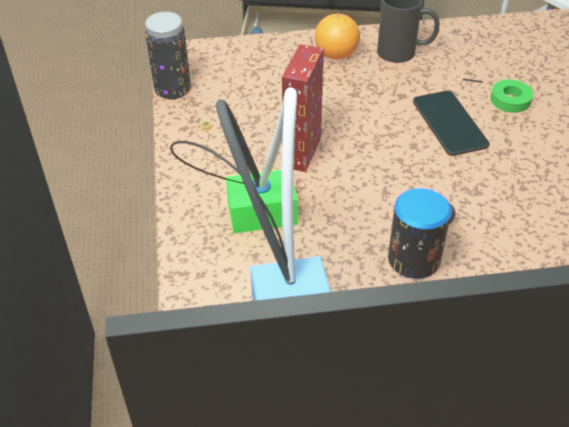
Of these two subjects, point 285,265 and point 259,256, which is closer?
point 285,265

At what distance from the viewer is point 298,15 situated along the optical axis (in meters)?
2.839

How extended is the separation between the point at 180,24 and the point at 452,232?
550 mm

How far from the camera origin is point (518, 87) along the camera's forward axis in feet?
4.365

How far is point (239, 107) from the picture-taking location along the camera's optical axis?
1330mm

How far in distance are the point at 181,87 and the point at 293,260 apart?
0.557 meters

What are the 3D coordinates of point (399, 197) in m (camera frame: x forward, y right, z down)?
(1.021, 0.152, -0.022)

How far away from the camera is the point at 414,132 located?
127.9 centimetres

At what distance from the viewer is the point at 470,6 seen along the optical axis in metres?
3.240

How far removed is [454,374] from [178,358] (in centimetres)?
27.1

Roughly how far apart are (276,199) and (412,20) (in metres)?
0.476

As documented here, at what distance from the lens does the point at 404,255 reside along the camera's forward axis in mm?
1033

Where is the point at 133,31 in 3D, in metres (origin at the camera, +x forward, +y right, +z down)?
(3.133, -0.611, -0.737)

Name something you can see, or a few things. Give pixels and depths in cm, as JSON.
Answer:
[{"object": "can", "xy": [419, 232], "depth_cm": 99.2}]

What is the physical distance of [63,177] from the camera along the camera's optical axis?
2538 millimetres

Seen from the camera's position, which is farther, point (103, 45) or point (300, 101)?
point (103, 45)

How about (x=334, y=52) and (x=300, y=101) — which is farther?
(x=334, y=52)

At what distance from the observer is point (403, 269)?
1054 mm
